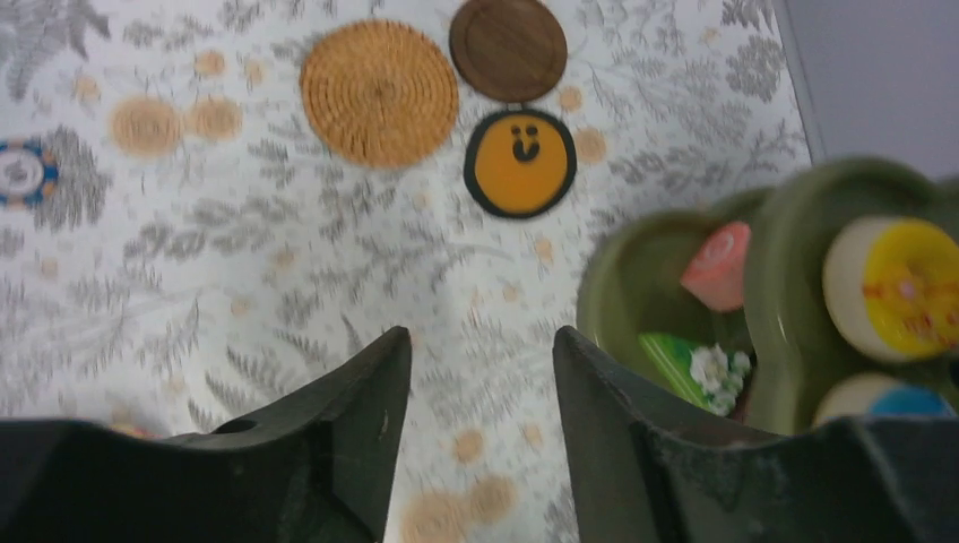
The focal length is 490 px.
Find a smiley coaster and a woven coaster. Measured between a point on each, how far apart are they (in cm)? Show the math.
Smiley coaster: at (519, 163), depth ≈ 35.7 cm
Woven coaster: at (379, 94), depth ≈ 33.6 cm
Gap across the image ≈ 10.7 cm
Depth gap = 35.7 - 33.6 = 2.1 cm
Total distance = √(gap across the image² + depth gap²) = √(10.7² + 2.1²) = 10.9 cm
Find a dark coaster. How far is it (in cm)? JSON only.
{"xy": [508, 49], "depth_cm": 36.1}
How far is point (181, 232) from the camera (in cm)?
30.4
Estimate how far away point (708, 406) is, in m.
0.335
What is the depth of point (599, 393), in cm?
9.2
